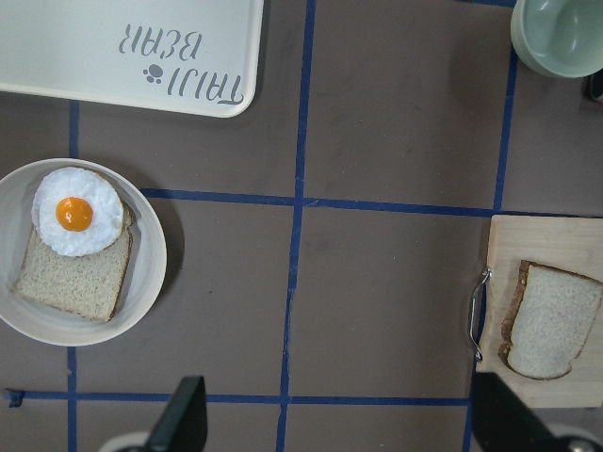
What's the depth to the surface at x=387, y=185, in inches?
19.9 inches.
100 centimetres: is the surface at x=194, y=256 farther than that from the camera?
No.
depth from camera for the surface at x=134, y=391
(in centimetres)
51.1 centimetres.
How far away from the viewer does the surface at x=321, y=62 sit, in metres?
0.482 metres.
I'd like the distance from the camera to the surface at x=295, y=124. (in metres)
0.488 metres.
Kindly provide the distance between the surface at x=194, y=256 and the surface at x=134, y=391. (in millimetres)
175 millimetres.
